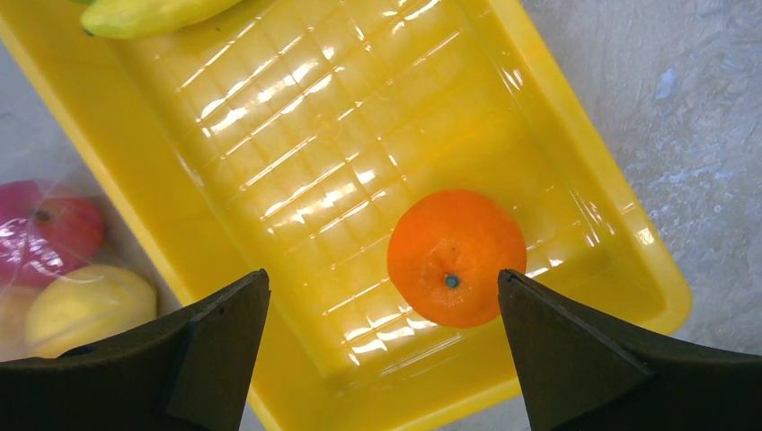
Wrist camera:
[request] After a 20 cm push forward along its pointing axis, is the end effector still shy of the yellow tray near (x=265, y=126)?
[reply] no
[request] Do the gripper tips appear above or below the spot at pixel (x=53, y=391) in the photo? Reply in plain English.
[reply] The gripper tips appear above the spot at pixel (x=53, y=391) in the photo.
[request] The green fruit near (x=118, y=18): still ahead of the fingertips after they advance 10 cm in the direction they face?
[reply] yes
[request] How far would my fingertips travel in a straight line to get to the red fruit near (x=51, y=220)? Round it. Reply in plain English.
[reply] 26 cm away.
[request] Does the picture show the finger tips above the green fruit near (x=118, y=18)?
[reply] No.
